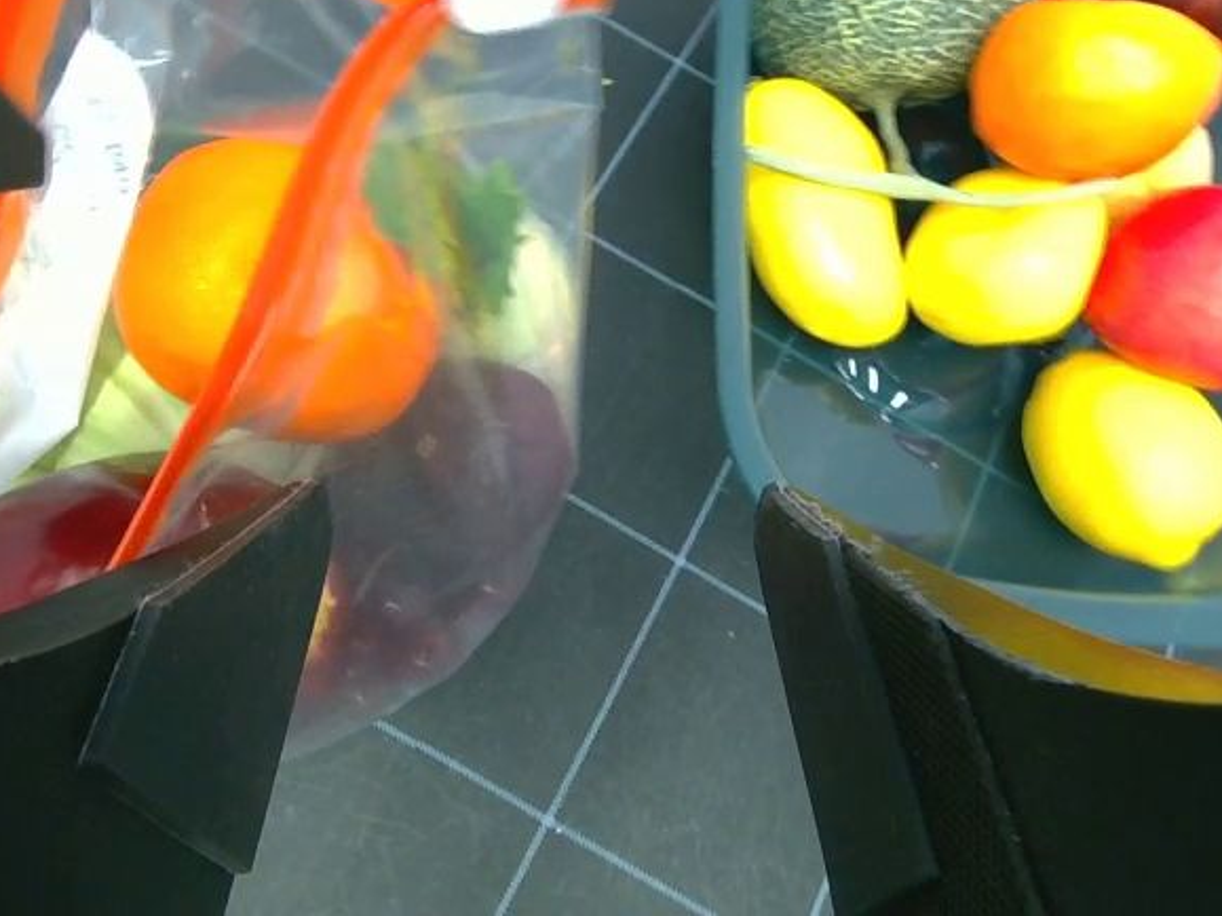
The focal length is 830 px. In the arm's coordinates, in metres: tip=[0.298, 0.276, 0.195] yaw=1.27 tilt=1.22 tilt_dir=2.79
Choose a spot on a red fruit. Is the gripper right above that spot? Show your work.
Red fruit: pixel (1157, 294)
Where the gripper would land: (486, 607)
Gap right in the image ≈ 0.237 m
Gap up in the image ≈ 0.107 m
Image right, in the arm's axes = (cos(yaw), sin(yaw)) = (cos(1.27), sin(1.27)) = (0.296, 0.955)
Image up, in the arm's axes = (-sin(yaw), cos(yaw)) = (-0.955, 0.296)
Move = gap right × image right + gap up × image up = 0.237 × (0.296, 0.955) + 0.107 × (-0.955, 0.296) = (-0.032, 0.258) m
New position = tip + move = (0.298, 0.276) + (-0.032, 0.258) = (0.266, 0.534) m
Distance to move = √((-0.032)² + 0.258²) = 0.260 m
Lined up (within 0.02 m)? 0.260 ≥ 0.02, so no
